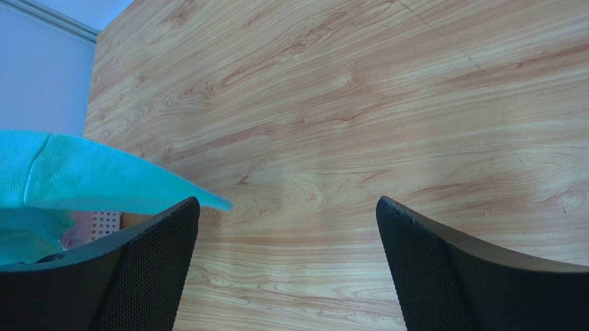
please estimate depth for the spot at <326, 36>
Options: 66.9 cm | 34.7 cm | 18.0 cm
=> 34.7 cm
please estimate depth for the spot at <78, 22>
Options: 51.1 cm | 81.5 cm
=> 81.5 cm
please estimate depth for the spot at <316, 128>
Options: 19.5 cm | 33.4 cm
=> 33.4 cm
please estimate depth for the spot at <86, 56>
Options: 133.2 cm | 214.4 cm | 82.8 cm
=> 82.8 cm
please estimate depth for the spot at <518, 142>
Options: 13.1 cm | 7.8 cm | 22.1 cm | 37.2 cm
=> 22.1 cm
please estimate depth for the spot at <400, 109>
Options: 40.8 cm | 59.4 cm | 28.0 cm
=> 28.0 cm
